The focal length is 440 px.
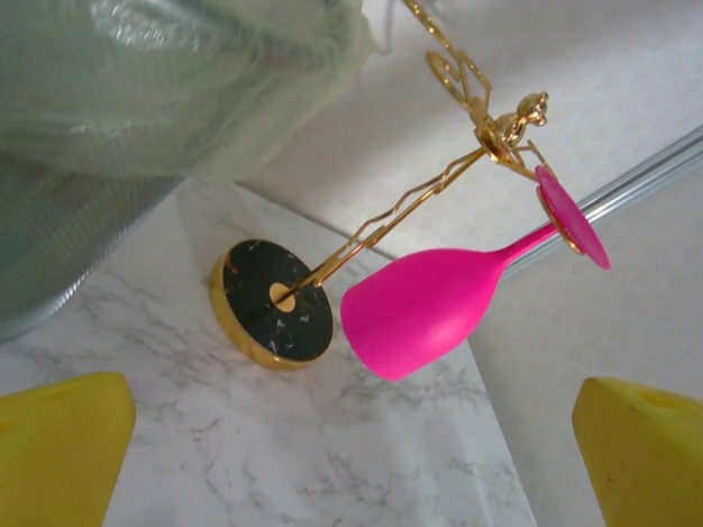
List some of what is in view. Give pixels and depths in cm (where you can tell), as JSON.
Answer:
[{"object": "pale-green bin", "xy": [160, 83], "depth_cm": 12.1}, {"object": "pink glass", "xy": [423, 308]}]

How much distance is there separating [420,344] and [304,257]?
0.313 m

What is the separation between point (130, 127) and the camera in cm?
13.6

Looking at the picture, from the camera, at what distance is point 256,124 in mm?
163

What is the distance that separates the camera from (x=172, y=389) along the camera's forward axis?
0.354 metres

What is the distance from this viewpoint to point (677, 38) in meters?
0.524

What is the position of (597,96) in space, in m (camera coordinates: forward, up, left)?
(0.577, 0.222, -0.326)

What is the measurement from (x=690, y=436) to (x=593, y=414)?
0.071ft

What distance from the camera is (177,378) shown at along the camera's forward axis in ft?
1.191

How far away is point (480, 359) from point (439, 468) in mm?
338

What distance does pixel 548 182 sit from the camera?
0.266 m

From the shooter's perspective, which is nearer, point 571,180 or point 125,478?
point 125,478

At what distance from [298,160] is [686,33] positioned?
0.491 metres

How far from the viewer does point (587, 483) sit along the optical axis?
67.5 cm

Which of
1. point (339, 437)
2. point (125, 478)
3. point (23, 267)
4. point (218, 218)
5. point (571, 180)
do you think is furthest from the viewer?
point (571, 180)

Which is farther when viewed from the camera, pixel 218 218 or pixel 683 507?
pixel 218 218

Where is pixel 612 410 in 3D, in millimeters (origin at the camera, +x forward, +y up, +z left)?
(82, -28, -49)

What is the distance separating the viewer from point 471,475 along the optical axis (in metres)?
0.598
